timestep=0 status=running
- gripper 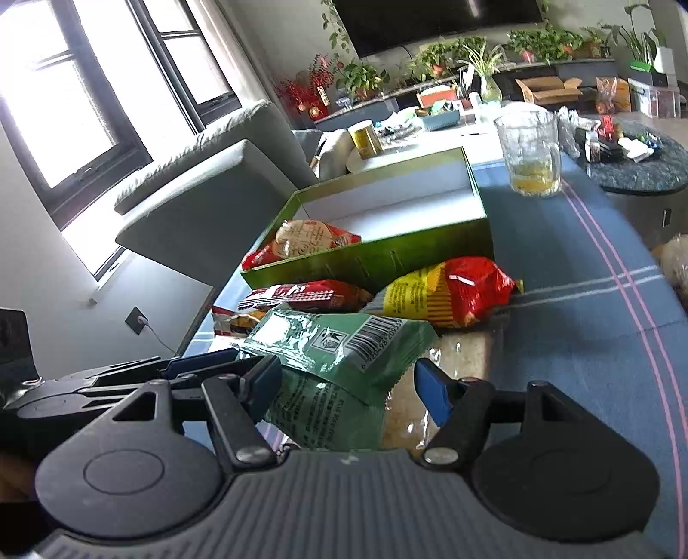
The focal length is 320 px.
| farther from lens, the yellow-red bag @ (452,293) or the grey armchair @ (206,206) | the grey armchair |
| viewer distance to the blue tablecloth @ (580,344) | 195 mm |
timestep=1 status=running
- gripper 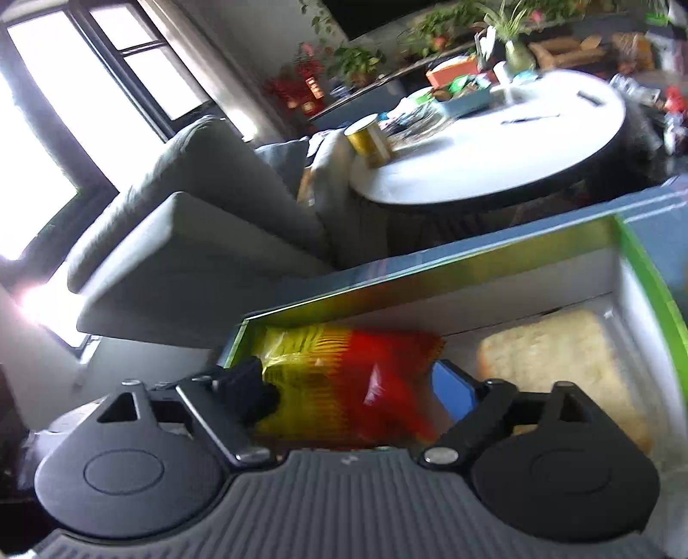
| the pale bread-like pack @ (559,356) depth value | 121 mm |
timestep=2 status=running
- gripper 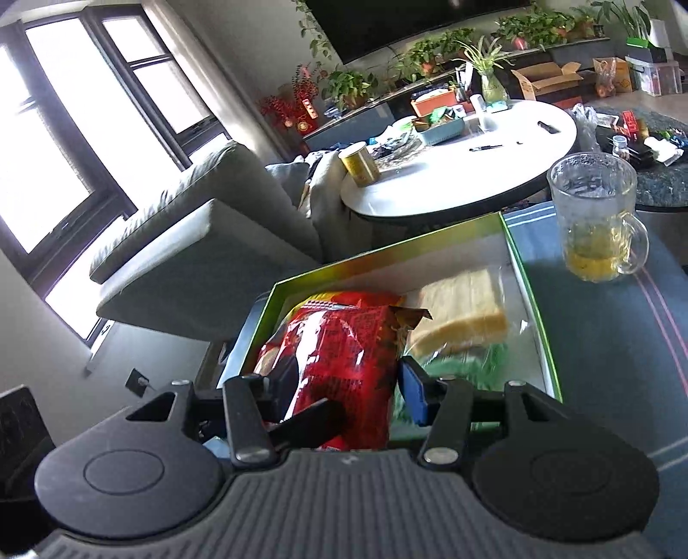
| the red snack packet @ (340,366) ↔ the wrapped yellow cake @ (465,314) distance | 133 mm |
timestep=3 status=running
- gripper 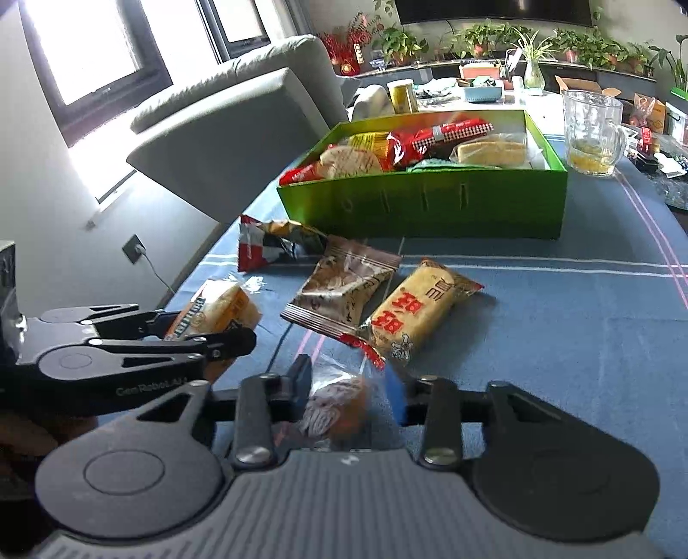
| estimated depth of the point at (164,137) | 618 mm |
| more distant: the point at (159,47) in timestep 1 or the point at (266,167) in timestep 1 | the point at (159,47) in timestep 1 |
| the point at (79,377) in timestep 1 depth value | 734 mm |
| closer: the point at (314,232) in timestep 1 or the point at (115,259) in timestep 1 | the point at (115,259) in timestep 1 |
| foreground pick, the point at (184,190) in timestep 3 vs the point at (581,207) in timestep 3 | the point at (581,207) in timestep 3 |
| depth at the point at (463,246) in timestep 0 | 272 mm |
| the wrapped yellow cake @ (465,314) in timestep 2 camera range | 224 mm |
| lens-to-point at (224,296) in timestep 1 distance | 537 mm |
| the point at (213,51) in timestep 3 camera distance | 1422 mm |
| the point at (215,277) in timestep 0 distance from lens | 1055 mm |
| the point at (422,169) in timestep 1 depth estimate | 632 mm |
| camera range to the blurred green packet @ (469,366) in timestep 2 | 212 mm |
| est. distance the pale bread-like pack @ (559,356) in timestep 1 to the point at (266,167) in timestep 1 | 502 mm |
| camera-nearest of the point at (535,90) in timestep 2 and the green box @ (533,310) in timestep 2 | the green box @ (533,310) in timestep 2 |
